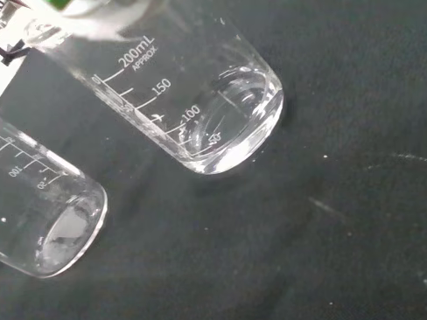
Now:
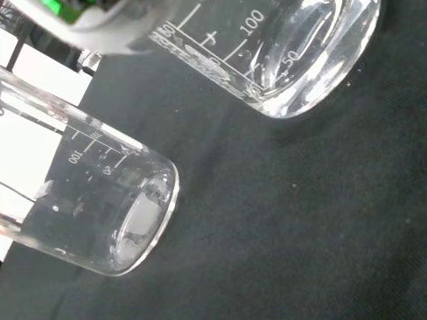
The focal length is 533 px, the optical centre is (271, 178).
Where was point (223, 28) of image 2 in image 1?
[170, 114]
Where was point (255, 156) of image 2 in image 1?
[177, 198]
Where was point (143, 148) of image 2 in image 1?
[79, 174]
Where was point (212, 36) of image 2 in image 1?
[160, 117]
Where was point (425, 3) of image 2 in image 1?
[310, 117]
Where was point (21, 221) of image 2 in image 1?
out of view
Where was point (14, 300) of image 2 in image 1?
out of view
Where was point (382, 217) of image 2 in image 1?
[263, 263]
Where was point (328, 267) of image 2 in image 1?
[224, 292]
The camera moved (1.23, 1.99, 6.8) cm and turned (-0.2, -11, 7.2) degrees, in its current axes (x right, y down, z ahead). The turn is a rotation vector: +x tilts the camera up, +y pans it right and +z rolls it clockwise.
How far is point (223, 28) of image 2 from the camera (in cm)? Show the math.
In image 1: (170, 114)
Lens distortion: small
Corrected for the turn = (170, 114) rotated by (0.2, 11, -7.2) degrees = (266, 120)
Disparity in y = 120 - 28 = 92 px
Pixels from centre = 120 - 178 = -58 px
Depth = (focal length · move down - pixels from centre · move ahead) / disparity = (533 · 1.99 - (-58) · 6.8) / 92 = (1060.67 - (-394.4)) / 92 = 1455.07 / 92 = 15.8 cm
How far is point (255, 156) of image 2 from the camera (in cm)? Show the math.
In image 1: (177, 198)
Lens distortion: small
Corrected for the turn = (177, 198) rotated by (0.2, 11, -7.2) degrees = (283, 201)
Disparity in y = 201 - 156 = 45 px
Pixels from centre = 201 - 178 = 23 px
Depth = (focal length · move down - pixels from centre · move ahead) / disparity = (533 · 1.99 - 23 · 6.8) / 45 = (1060.67 - 156.4) / 45 = 904.27 / 45 = 20.1 cm
